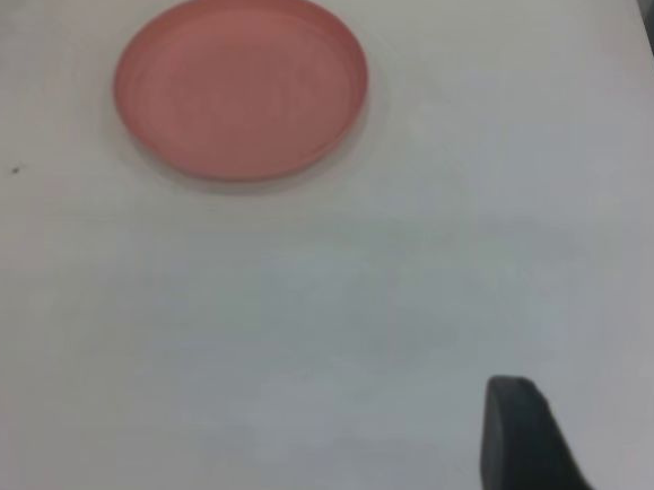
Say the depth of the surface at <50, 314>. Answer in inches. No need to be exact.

~19 in

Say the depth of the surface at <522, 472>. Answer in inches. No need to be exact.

~4 in

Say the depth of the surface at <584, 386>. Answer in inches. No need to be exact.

~17 in

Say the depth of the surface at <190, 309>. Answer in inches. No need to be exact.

~19 in

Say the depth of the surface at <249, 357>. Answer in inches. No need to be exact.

~18 in

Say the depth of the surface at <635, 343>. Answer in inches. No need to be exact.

~18 in

